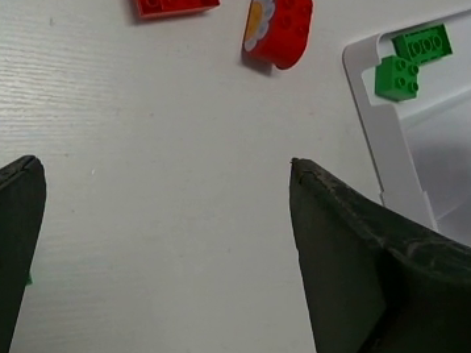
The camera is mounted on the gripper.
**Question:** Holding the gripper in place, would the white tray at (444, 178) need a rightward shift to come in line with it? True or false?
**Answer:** False

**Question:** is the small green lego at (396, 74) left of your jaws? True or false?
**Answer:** False

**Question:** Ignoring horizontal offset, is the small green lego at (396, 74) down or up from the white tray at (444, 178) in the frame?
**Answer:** up

